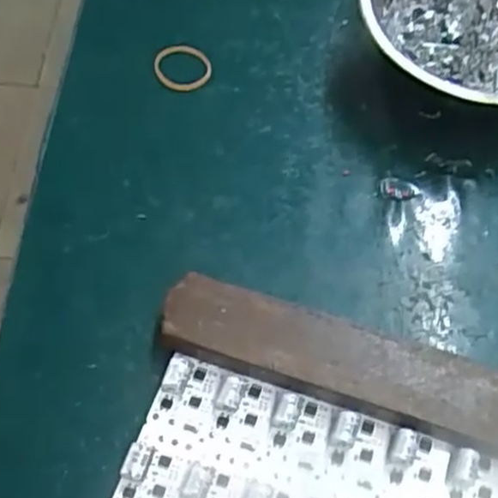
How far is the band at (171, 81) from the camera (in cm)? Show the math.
Edges: (153, 68), (212, 68)
Actual size ≈ 3.2 cm
Size in the image = 212 - 153 = 59 px
Focal length ≈ 650 px
Depth = focal length × actual size / size in the image = 650 × 3.2 / 59 = 35.3 cm
